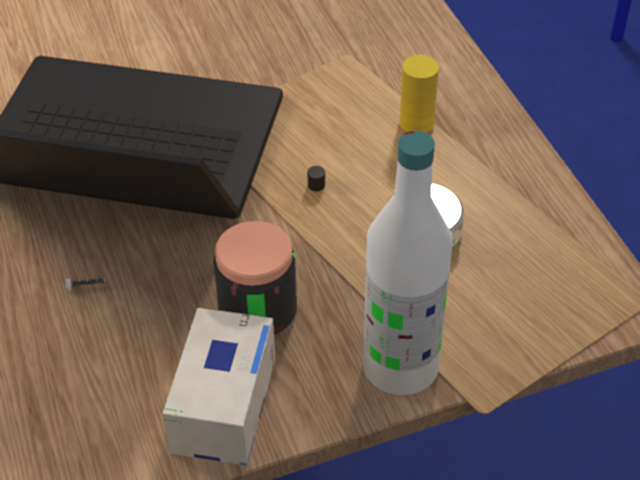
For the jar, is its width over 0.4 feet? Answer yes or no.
No.

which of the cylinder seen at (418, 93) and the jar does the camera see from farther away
I think the cylinder.

